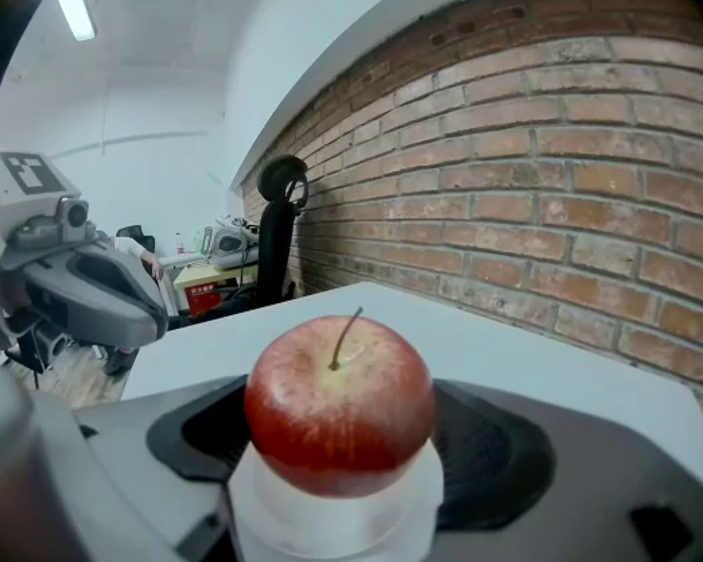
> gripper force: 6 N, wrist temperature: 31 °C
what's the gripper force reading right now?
the gripper force is reading 6 N.
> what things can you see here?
an apple, gripper jaws, a white table, a brick wall, a black chair, a robot arm, a ceiling light
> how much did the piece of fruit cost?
i can't tell its price from a photo.
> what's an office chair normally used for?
sitting at a desk
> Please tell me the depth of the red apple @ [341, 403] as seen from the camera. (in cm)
6.1
